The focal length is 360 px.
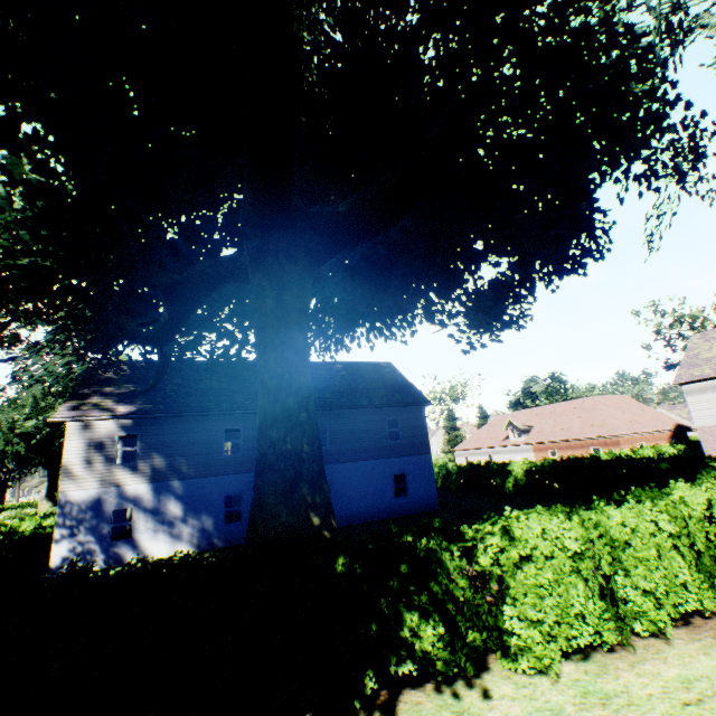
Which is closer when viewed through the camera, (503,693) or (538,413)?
(503,693)

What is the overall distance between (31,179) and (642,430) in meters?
44.7

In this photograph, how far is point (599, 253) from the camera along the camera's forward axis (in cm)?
1320

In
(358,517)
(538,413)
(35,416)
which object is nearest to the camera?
(358,517)

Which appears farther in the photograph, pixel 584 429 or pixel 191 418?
pixel 584 429

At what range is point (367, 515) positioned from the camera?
21391 millimetres

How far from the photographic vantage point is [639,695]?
206 inches

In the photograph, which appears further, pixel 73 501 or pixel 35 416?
pixel 35 416

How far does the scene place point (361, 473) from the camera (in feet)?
72.1

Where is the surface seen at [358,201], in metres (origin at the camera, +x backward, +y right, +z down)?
(-9.11, 0.01, -3.97)

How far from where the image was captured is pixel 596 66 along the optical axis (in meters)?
10.8

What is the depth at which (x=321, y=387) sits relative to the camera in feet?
80.0

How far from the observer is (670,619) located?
7.21m

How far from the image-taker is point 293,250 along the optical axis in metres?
9.86

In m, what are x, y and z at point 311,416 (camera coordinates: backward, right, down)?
(-9.77, -1.27, 1.60)

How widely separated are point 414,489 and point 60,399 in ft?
205

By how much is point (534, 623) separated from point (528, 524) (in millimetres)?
1541

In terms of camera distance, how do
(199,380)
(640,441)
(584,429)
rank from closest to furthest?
(199,380) → (640,441) → (584,429)

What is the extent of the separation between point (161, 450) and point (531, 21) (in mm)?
21954

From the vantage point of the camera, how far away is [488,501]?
2439cm

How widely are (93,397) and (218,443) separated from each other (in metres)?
6.98

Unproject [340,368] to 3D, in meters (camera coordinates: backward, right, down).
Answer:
(-27.94, -1.35, 0.83)

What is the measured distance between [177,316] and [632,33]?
54.1 ft
